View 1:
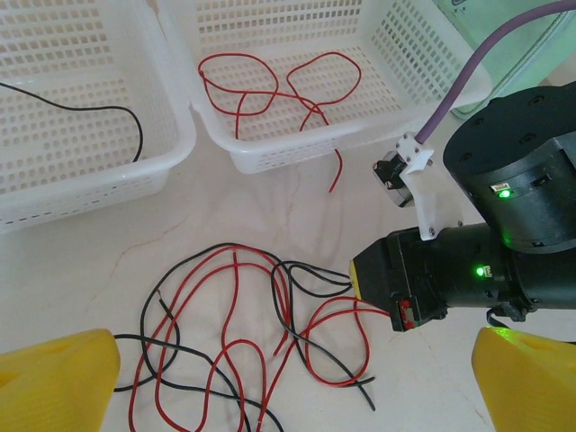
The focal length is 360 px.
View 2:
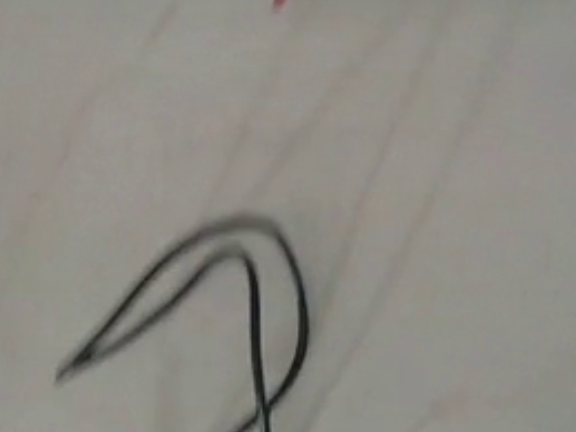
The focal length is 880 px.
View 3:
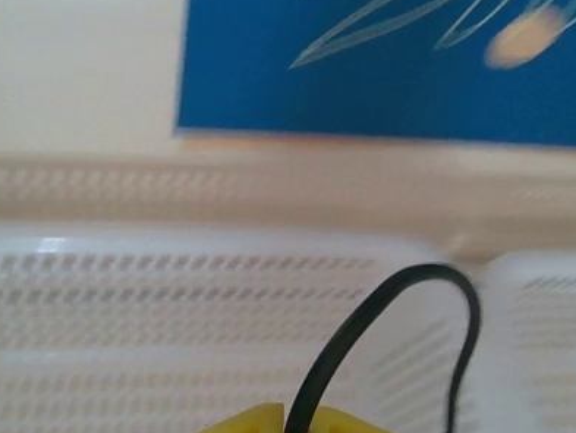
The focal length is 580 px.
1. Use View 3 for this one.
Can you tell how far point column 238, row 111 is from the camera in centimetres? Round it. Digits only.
34
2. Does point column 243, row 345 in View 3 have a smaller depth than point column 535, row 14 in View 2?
No
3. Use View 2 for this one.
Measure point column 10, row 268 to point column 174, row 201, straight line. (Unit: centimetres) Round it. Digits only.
7
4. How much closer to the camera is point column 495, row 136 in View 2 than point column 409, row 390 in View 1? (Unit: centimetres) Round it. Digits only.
8
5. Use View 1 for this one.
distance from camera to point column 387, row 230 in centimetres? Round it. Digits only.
43
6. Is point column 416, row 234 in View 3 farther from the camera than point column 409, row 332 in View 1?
Yes
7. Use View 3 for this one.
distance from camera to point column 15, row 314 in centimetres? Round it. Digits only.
34
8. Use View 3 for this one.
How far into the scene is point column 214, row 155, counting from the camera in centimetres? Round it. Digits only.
37
